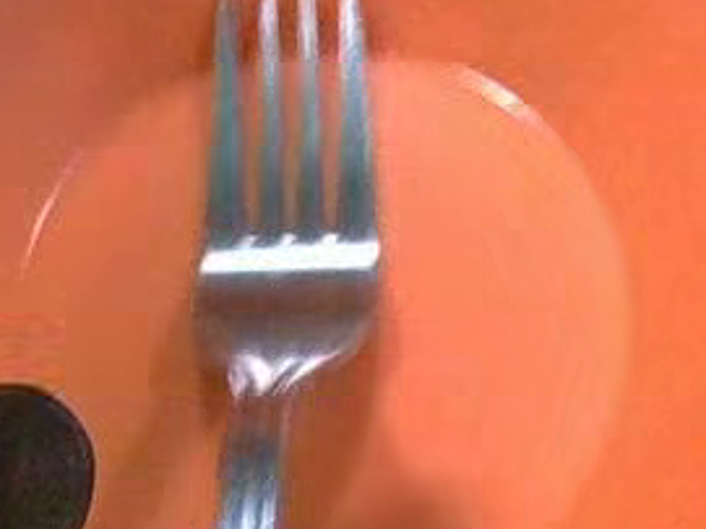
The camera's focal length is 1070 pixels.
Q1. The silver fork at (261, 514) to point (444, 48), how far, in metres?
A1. 0.074 metres

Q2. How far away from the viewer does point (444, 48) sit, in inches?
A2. 6.3 inches

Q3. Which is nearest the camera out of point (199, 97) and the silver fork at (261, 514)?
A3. the silver fork at (261, 514)

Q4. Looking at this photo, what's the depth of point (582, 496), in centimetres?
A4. 13.3 centimetres

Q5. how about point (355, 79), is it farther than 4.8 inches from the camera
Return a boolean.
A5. true

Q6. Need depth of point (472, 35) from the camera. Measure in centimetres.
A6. 15.8 centimetres

